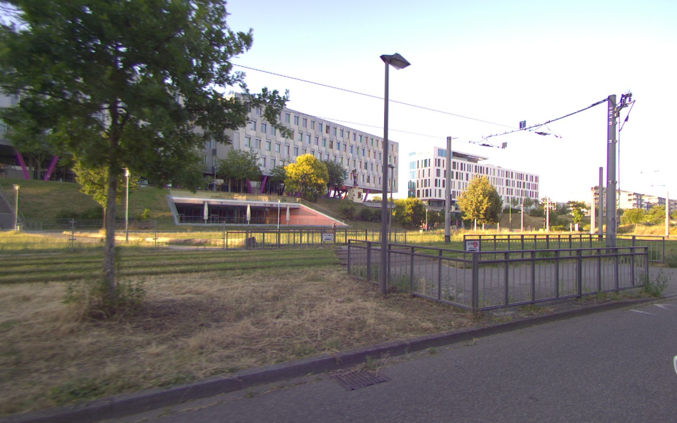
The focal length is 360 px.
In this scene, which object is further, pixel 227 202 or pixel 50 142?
pixel 227 202

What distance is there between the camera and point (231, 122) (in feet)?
17.1

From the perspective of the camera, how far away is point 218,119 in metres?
5.31

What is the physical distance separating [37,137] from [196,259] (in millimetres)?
5381

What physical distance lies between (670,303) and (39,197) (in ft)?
192

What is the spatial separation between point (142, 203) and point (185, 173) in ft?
167

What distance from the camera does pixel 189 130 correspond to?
469 centimetres

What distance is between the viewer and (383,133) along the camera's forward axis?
6892 millimetres

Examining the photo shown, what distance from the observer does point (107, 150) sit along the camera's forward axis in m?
5.17

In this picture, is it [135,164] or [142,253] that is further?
[142,253]

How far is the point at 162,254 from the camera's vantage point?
11.7 m

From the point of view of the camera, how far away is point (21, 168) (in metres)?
54.7

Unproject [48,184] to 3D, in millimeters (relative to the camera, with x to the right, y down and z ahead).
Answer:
(-39059, -3432, 48961)

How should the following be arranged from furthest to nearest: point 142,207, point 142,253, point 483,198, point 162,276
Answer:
point 483,198
point 142,207
point 142,253
point 162,276

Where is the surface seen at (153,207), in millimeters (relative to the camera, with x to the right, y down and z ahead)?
(-25945, -497, 50720)

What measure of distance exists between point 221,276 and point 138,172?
2802 millimetres

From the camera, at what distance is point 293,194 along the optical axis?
235 ft

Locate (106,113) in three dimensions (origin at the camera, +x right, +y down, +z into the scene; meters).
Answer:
(-3.38, -1.37, 5.28)

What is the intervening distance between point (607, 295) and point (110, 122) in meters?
8.97

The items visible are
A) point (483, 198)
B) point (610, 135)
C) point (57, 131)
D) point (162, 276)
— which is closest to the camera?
point (57, 131)

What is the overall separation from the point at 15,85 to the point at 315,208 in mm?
63813

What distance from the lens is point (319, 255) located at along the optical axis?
11.9 metres

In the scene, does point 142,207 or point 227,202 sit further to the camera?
point 227,202
